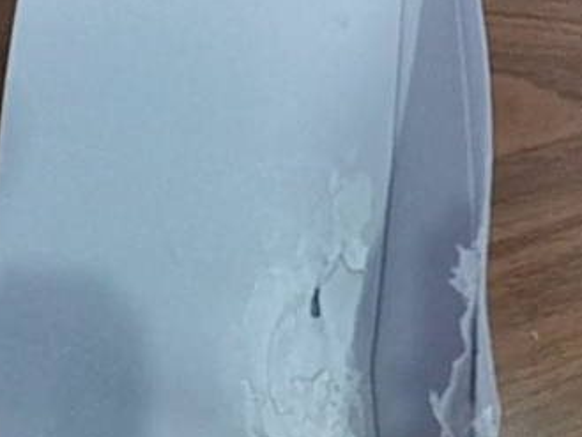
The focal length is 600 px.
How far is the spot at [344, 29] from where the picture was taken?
5.5 in
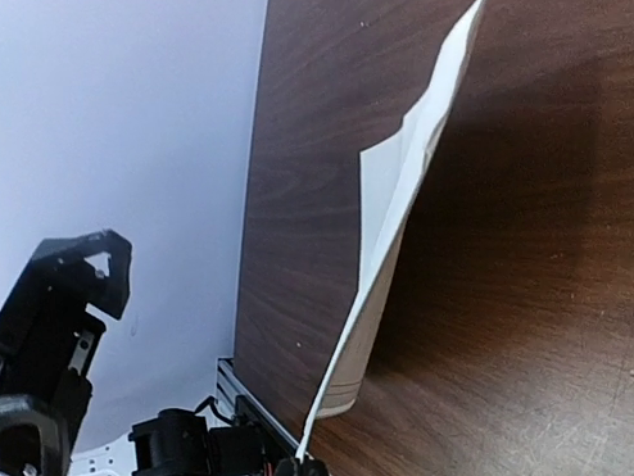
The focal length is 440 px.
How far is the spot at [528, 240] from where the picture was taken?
8.3 in
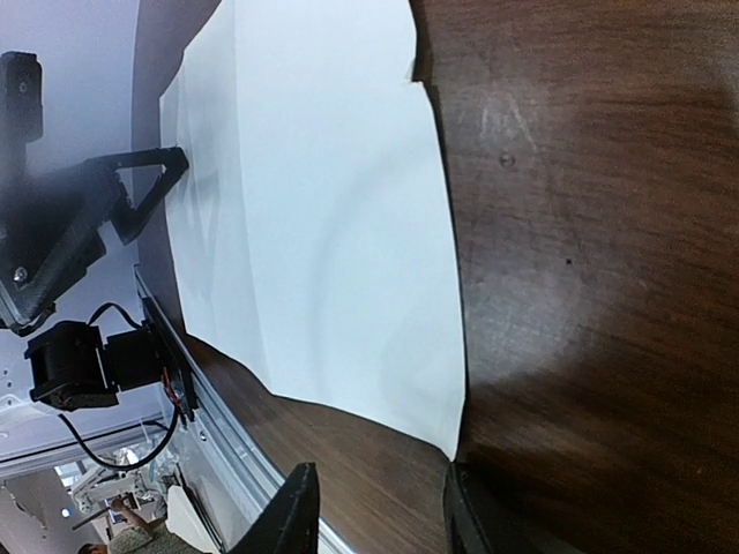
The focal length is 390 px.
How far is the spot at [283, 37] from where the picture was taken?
4.6 in
